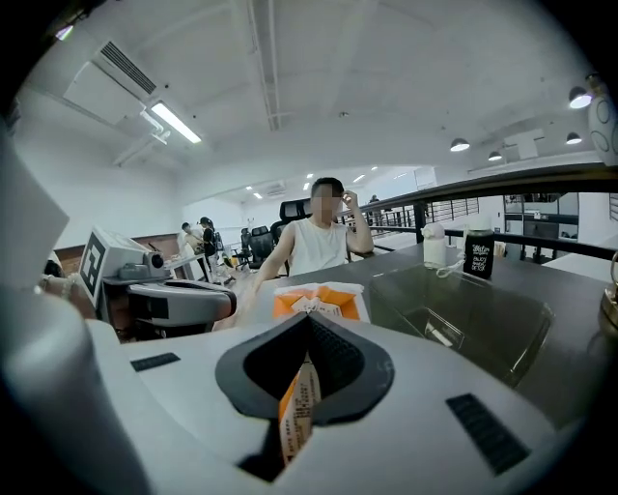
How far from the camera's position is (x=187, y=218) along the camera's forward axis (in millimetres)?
3275

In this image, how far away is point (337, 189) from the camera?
0.826m

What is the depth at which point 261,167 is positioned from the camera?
10.237ft

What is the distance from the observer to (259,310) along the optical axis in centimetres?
35.1

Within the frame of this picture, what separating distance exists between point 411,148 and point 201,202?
6157mm

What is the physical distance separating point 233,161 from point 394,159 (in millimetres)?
4088

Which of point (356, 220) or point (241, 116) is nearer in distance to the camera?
point (356, 220)

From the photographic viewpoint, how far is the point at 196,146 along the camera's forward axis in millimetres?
2518

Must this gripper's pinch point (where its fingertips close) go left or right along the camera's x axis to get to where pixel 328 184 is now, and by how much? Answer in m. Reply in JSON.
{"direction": "right", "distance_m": 0.117}

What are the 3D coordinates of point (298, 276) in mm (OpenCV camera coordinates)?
(-45, 128, 571)

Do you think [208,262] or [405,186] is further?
[405,186]

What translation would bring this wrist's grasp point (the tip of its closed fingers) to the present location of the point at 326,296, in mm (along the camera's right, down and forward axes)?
(21, -8, 15)

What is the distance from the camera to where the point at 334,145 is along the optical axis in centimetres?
306.8

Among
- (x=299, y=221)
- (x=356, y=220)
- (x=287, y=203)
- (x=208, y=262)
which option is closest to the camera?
(x=356, y=220)

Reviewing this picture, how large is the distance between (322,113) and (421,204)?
11.019 feet

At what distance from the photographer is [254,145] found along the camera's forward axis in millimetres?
2942

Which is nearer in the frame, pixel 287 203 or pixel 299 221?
pixel 299 221

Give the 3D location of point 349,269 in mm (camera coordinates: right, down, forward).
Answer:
(147, 96, 537)

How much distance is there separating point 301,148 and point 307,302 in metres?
3.714

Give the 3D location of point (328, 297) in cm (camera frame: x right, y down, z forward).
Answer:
(1.6, 4.6, 12.2)

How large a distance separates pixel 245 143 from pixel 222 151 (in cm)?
61.5

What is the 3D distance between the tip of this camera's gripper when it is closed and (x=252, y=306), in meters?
0.334

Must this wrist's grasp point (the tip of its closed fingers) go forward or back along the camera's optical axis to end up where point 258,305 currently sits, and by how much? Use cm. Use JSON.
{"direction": "forward", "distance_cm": 27.5}

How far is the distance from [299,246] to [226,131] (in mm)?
3522

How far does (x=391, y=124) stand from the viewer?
288.1 centimetres

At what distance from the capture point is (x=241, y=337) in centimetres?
6.5

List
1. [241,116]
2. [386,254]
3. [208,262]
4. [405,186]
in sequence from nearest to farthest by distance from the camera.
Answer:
[386,254] → [241,116] → [208,262] → [405,186]
